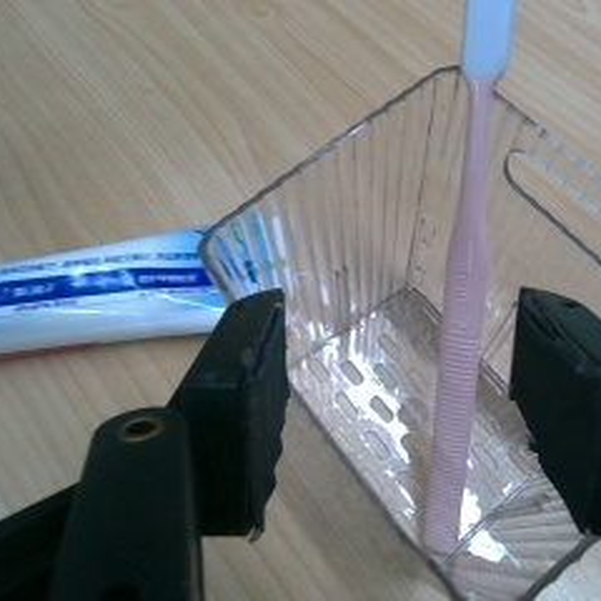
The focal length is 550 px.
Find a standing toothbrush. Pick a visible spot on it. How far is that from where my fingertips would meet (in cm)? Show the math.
Where the fingertips would meet: pixel (397, 331), depth ~ 11.2 cm
Standing toothbrush: pixel (464, 311), depth ~ 16.6 cm
Ahead = object depth - fingertip depth = 16.6 - 11.2 = 5.4 cm
Right of the fingertips ~ 2.5 cm
Down from the fingertips ~ -0.3 cm
Straight-line distance = sqrt(ahead**2 + right**2 + down**2) = sqrt(5.4**2 + 2.5**2 + (-0.3)**2) = 6.0 cm
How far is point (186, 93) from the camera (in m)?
0.308
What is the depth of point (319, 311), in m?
0.213
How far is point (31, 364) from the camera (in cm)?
23.5
